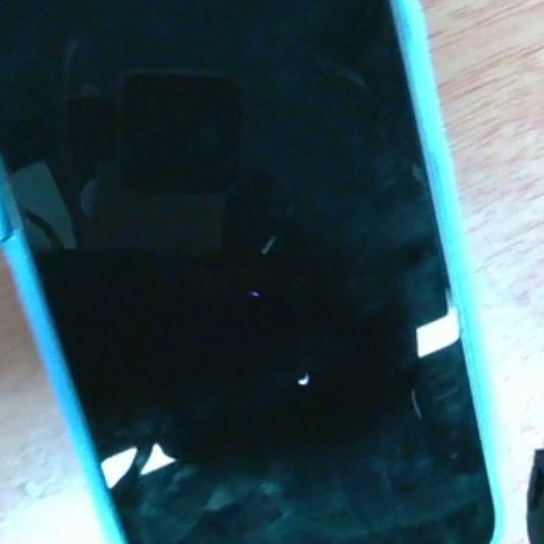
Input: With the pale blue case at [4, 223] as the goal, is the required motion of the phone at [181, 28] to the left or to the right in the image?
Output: Left.
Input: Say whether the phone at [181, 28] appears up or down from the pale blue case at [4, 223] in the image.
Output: Up.
